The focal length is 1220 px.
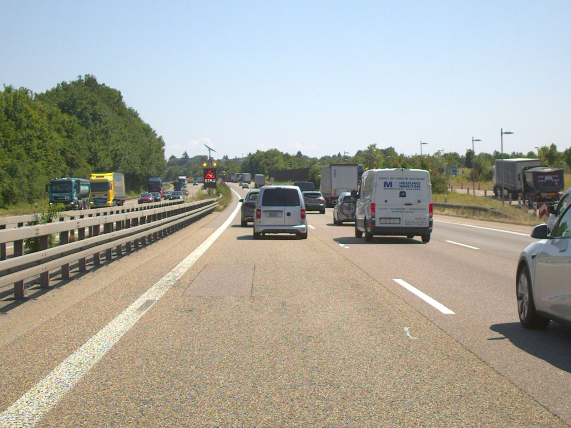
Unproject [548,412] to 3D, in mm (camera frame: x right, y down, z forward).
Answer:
(1876, 1404, 8731)

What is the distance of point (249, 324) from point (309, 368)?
3.71 metres

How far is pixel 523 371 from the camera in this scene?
35.1 ft

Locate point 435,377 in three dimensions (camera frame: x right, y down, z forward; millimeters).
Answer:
(1257, 1361, 10235)

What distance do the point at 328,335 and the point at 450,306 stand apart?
12.5 feet

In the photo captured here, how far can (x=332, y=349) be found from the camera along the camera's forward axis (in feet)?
39.5

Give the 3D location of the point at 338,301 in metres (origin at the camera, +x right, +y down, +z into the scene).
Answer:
(0.76, 1.24, 17.45)

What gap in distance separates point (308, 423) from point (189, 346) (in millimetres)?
4202

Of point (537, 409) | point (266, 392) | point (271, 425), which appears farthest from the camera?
point (266, 392)

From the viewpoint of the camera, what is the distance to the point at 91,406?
346 inches

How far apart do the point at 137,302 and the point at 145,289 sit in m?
2.16

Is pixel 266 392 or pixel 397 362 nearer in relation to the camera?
pixel 266 392

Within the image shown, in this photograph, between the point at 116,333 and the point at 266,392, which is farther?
the point at 116,333

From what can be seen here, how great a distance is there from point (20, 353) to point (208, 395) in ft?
9.80

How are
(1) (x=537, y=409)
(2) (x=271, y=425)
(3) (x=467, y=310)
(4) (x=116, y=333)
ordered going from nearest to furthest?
1. (2) (x=271, y=425)
2. (1) (x=537, y=409)
3. (4) (x=116, y=333)
4. (3) (x=467, y=310)

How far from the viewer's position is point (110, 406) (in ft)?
28.7

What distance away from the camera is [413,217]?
3633 centimetres

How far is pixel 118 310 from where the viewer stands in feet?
51.8

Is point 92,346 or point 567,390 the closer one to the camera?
point 567,390

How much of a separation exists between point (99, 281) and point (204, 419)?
12.9 meters

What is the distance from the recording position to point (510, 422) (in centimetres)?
818

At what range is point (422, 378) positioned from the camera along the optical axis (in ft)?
33.6

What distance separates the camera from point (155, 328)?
13.8 meters
